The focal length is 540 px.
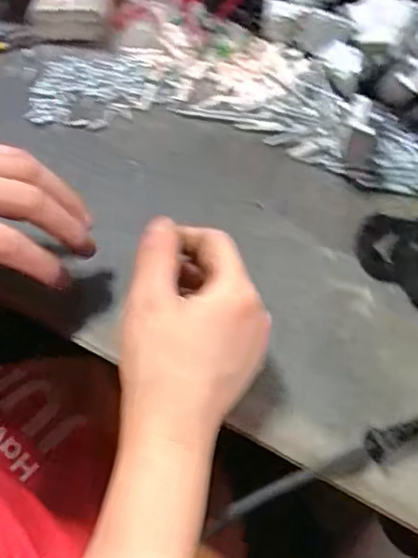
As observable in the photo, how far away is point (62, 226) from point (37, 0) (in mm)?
279

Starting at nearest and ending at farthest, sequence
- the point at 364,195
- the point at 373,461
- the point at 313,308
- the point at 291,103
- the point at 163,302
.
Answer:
the point at 163,302
the point at 373,461
the point at 313,308
the point at 364,195
the point at 291,103

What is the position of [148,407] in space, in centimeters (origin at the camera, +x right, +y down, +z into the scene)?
(-2.9, 6.1, 25.1)

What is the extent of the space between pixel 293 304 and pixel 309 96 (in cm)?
19.7

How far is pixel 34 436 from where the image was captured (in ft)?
1.637

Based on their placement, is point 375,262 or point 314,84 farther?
point 314,84

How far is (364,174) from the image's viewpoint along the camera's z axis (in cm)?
42.4

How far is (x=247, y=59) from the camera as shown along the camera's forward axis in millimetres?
477

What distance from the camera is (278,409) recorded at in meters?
0.306

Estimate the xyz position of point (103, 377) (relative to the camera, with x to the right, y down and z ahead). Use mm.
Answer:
(-109, 102, 545)

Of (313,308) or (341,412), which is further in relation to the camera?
(313,308)

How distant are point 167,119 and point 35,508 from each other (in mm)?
335

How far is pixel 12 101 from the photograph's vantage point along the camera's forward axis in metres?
0.432

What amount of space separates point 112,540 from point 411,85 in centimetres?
38.6

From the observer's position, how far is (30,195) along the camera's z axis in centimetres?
29.2

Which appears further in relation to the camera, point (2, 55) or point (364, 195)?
point (2, 55)

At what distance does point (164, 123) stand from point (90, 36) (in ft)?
0.390

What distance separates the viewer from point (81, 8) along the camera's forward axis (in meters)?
0.475

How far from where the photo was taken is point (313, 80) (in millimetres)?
466

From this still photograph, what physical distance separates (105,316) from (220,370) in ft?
0.336

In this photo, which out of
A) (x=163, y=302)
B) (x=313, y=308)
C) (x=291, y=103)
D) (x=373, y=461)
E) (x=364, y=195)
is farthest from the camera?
(x=291, y=103)

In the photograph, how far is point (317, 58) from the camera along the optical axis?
46.9cm

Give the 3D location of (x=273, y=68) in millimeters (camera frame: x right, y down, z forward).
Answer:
(53, -171, 474)
